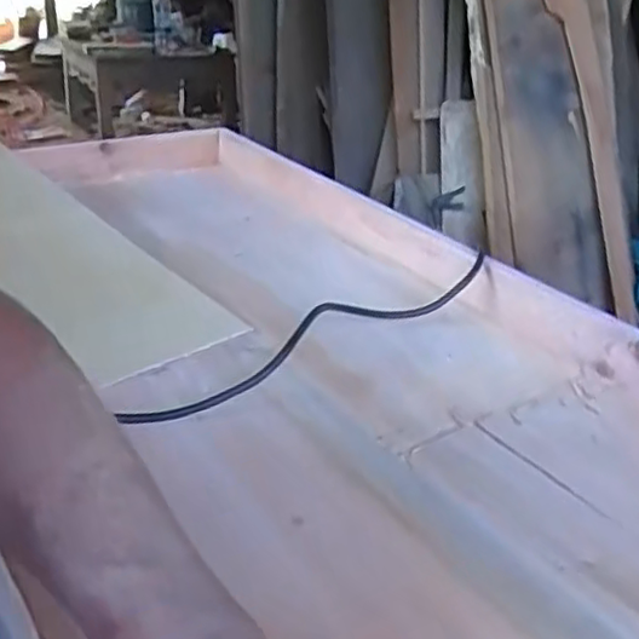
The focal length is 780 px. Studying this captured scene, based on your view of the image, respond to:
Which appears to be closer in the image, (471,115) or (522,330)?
(522,330)

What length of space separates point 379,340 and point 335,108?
1729mm

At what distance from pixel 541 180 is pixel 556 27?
292mm

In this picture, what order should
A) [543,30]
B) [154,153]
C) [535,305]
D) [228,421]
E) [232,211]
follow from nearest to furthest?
[228,421], [535,305], [232,211], [154,153], [543,30]

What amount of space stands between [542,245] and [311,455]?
123.8cm

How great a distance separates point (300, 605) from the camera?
0.402m

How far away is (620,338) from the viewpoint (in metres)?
0.597

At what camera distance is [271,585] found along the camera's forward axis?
0.411 metres

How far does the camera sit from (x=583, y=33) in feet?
5.453

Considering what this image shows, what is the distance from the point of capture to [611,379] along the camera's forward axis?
0.599 metres

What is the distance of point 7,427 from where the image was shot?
31.1 centimetres

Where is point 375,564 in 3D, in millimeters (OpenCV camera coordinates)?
(31, 137, 427)

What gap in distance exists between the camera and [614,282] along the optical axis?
5.267 feet

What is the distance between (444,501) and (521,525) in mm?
47

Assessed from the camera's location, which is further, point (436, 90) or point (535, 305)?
point (436, 90)

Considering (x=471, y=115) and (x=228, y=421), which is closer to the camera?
(x=228, y=421)

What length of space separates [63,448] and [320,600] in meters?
0.174

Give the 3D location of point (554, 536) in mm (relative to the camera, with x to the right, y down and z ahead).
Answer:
(136, 126, 445)

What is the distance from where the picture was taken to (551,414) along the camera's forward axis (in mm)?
561

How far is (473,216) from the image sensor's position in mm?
1646

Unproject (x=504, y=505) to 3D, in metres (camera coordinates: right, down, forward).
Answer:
(0.112, 0.113, 0.469)

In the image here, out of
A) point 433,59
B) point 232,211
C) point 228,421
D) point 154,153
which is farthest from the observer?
point 433,59

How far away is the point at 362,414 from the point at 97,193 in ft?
1.836
